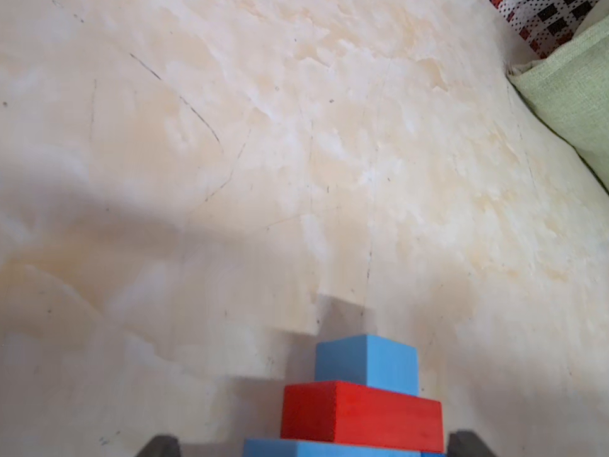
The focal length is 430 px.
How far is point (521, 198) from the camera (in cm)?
40.0
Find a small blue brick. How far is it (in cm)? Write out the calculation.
Position in the image: (366, 358)
Endpoints: (315, 353), (418, 369)
Size in pixels = sqrt((418 - 315)^2 + (369 - 353)^2) = 104 px
True size ≈ 4.5 cm
Distance from the camera = focal length * true size / size in pixels = 430 * 4.5 / 104 = 18.6 cm
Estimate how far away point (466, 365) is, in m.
0.26
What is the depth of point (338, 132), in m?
0.25
